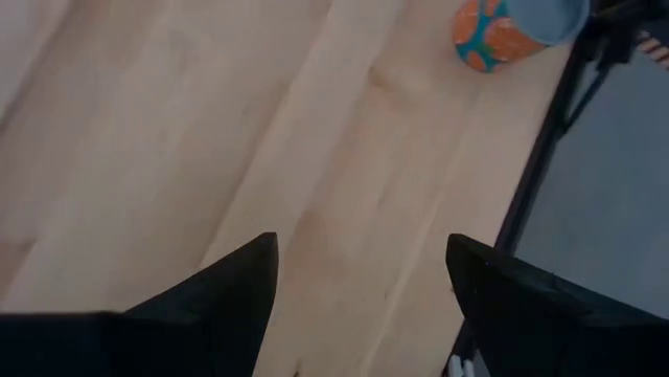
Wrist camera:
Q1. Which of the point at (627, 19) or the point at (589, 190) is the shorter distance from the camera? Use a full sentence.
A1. Depth-wise, of the point at (627, 19) and the point at (589, 190), the nearer is the point at (627, 19).

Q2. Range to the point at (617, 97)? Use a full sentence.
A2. Relative to the camera, the point at (617, 97) sits at a depth of 0.305 m.

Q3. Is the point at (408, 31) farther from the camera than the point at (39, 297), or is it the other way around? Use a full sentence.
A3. Between the point at (408, 31) and the point at (39, 297), the object deeper in the scene is the point at (408, 31).

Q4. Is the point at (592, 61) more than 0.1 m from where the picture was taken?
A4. yes

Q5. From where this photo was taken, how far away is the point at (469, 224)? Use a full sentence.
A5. The point at (469, 224) is at a depth of 0.271 m.

